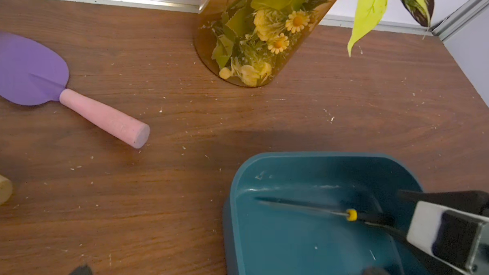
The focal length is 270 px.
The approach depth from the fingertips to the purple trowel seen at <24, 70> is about 22.7 centimeters.
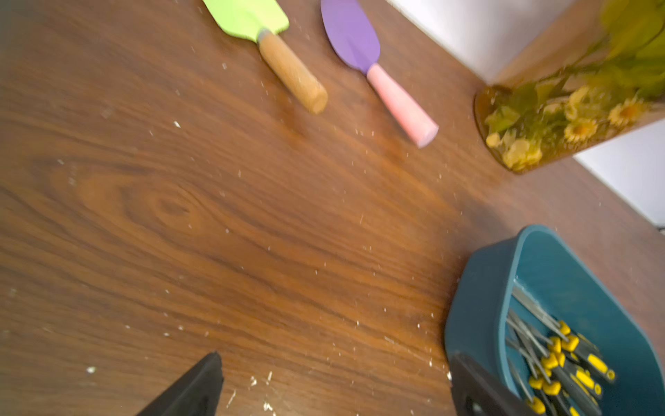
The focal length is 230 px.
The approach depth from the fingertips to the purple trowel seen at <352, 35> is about 27.9 centimeters.
